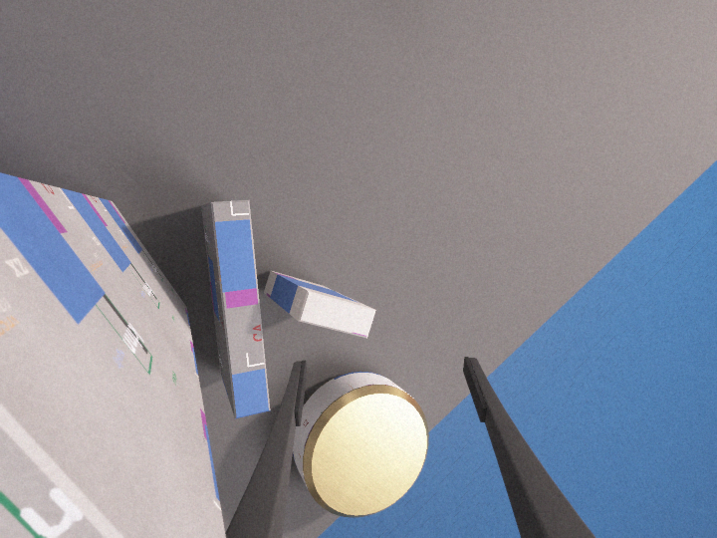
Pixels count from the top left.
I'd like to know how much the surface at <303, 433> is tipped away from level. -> 90 deg
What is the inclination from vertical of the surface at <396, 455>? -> 90 deg
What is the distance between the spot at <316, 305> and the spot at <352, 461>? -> 122 millimetres
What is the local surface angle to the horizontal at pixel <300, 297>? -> 89 deg
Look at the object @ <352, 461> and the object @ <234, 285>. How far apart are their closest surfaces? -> 44 millimetres
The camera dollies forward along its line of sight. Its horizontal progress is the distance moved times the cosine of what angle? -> 67 deg
